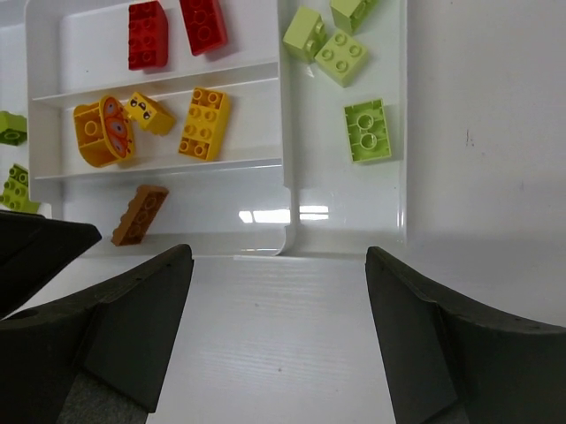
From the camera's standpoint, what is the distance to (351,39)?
28.2 centimetres

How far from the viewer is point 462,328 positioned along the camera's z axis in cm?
6.7

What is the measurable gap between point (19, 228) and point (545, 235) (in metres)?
0.362

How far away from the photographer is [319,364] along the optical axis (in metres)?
0.306

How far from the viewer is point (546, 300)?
0.263 metres

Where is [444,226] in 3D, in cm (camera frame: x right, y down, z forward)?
(12.5, 1.4, 28.1)

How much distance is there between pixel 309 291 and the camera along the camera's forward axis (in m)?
0.309

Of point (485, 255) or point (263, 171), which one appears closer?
point (485, 255)

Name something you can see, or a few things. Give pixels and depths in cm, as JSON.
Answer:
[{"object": "white divided tray", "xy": [345, 237], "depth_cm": 30.0}]

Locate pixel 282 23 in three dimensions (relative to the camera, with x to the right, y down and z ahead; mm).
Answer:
(-7, -156, 289)

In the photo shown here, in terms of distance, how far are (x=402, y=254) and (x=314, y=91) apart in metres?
0.161

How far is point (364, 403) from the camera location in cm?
29.6

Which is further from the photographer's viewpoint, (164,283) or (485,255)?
(485,255)

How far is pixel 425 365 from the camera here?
0.084 metres

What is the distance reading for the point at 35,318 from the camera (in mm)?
72

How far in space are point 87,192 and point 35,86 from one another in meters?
0.118

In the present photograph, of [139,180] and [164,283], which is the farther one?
[139,180]

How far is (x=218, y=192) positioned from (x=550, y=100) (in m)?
0.283
